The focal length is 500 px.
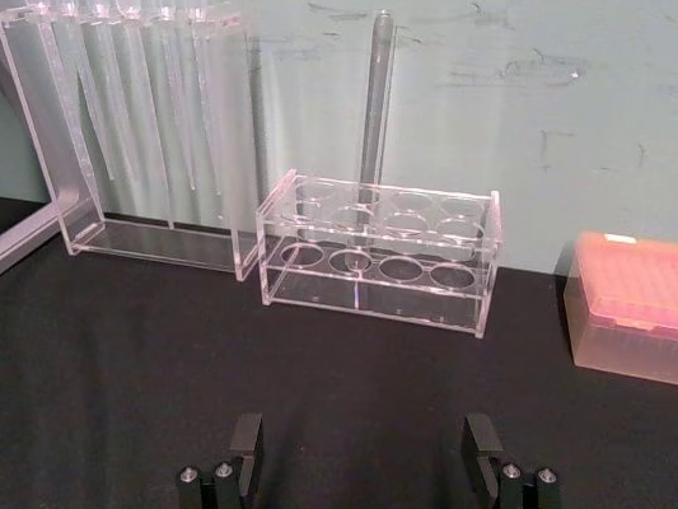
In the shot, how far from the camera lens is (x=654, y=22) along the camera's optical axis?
298mm

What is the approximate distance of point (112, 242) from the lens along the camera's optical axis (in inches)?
16.36

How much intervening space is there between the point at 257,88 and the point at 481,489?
32.2 cm

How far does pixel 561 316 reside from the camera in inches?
13.83

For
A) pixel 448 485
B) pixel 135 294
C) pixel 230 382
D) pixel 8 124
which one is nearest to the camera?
pixel 448 485

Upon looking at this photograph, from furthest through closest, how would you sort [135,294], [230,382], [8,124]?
1. [8,124]
2. [135,294]
3. [230,382]

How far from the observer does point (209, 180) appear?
16.77 inches

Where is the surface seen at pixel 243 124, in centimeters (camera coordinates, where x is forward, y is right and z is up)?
(37.1, -7.0, 9.6)

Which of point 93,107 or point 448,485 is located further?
point 93,107

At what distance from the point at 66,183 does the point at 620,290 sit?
0.399 metres

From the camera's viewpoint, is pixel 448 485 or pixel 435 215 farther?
pixel 435 215

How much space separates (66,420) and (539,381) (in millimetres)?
271

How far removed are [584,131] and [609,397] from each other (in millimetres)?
174

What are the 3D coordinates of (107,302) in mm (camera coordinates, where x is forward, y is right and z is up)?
(356, -165, -34)

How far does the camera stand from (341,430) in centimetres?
26.6

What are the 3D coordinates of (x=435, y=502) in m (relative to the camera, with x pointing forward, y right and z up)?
(0.231, 0.046, -0.117)

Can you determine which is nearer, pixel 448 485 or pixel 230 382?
pixel 448 485

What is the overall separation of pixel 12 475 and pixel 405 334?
230 millimetres

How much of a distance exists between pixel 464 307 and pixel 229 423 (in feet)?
0.584

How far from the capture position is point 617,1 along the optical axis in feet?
0.974

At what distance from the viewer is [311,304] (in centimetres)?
35.4

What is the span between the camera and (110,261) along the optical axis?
0.400 meters

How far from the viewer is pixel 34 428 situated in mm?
262
